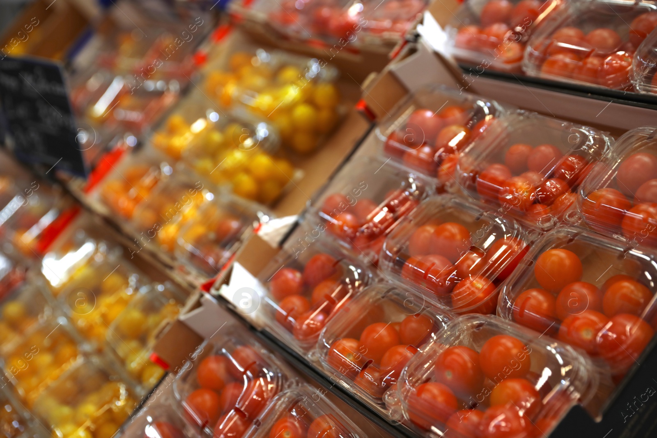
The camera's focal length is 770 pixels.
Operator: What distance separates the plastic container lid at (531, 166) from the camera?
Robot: 60.4 centimeters
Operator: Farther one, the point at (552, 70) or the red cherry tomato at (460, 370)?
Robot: the point at (552, 70)
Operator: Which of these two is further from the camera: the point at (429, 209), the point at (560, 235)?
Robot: the point at (429, 209)
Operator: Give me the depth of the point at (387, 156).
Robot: 73.5 centimeters
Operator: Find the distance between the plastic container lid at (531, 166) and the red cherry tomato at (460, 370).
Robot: 17.8 centimeters
